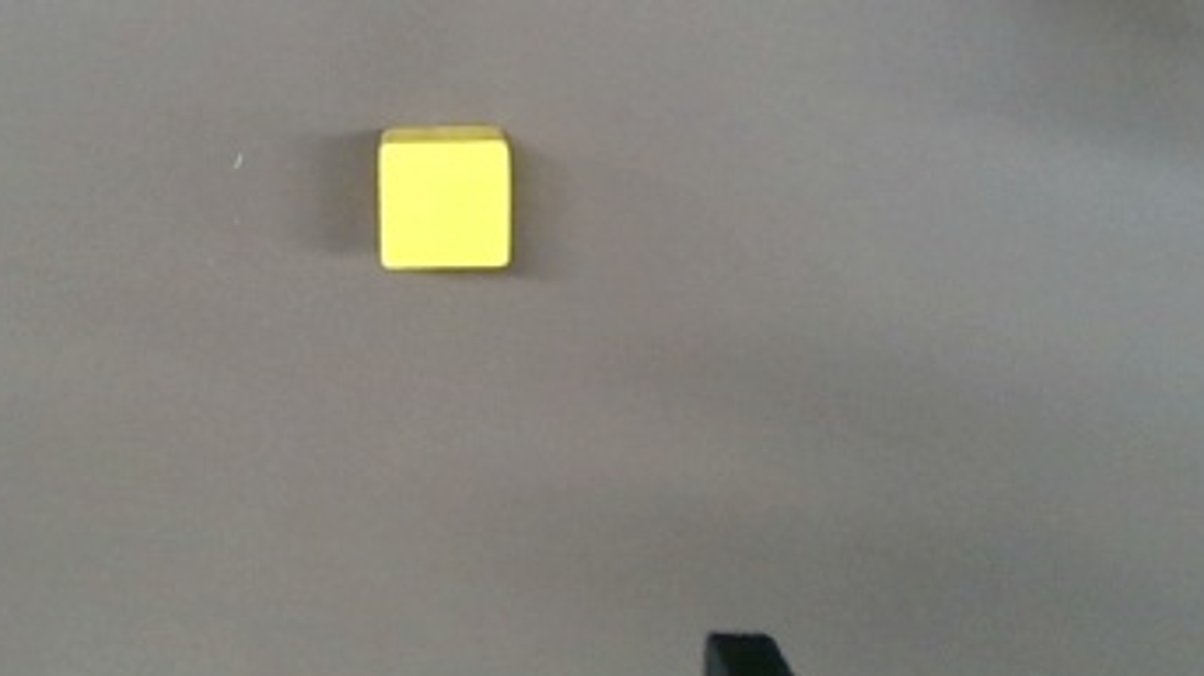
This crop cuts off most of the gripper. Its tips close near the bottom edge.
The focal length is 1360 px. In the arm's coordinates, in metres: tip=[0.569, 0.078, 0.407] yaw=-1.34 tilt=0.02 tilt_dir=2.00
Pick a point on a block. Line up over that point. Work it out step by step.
Block: at (442, 201)
Spot straight below the gripper: (391, 217)
Offset right in the picture ≈ 0.019 m
Offset up in the picture ≈ 0.006 m
Picture right, in the arm's axes = (cos(yaw), sin(yaw)) = (cos(-1.34), sin(-1.34)) = (0.229, -0.973)
Picture up, in the arm's axes = (-sin(yaw), cos(yaw)) = (0.973, 0.229)
Move = offset right × picture right + offset up × picture up = 0.019 × (0.229, -0.973) + 0.006 × (0.973, 0.229) = (0.010, -0.017) m
New position = tip + move = (0.569, 0.078) + (0.010, -0.017) = (0.579, 0.061) m
Length of the move = √(0.010² + (-0.017)²) = 0.01972 m
Already lined up (within 0.02 m)? 0.01972 < 0.02, so yes
